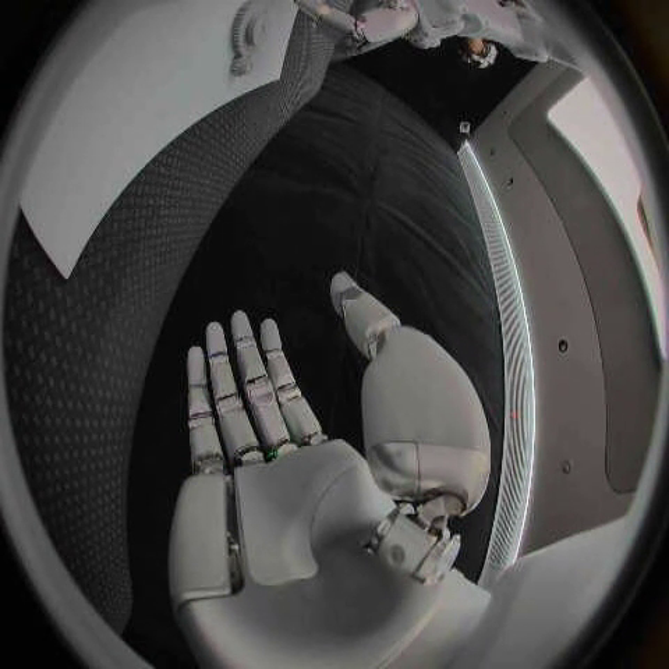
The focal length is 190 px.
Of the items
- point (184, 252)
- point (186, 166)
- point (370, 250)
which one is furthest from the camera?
point (370, 250)

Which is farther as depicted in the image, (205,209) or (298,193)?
(298,193)

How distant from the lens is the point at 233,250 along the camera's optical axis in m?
0.622

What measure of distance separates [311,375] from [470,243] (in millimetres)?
1469

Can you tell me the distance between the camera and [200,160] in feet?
0.509

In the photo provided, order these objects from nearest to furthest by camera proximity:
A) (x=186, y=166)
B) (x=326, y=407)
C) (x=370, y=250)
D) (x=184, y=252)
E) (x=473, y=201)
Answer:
(x=186, y=166) → (x=184, y=252) → (x=326, y=407) → (x=370, y=250) → (x=473, y=201)

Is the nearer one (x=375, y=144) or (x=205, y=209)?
(x=205, y=209)

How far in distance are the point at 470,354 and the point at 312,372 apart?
0.939 meters

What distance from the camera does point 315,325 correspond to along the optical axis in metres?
0.670

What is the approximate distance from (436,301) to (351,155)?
83.4 cm

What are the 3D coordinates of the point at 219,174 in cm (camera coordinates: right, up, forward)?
(-16.0, 18.8, 21.0)

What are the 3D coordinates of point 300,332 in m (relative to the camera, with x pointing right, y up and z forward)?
(-0.099, 0.007, 0.647)

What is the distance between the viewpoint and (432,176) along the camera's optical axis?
119.0cm

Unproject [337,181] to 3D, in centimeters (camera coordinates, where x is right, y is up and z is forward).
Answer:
(4.4, 62.4, 84.0)

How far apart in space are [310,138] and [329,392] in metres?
1.081

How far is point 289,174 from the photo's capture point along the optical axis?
76.1 centimetres

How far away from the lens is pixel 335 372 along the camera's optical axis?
2.163ft

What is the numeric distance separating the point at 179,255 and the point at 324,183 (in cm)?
82.0

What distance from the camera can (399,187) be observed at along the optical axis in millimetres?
994

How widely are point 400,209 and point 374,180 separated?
0.204 meters

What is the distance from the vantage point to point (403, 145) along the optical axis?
1.149 meters

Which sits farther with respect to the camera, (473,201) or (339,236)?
(473,201)

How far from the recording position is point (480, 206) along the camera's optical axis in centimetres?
138.1
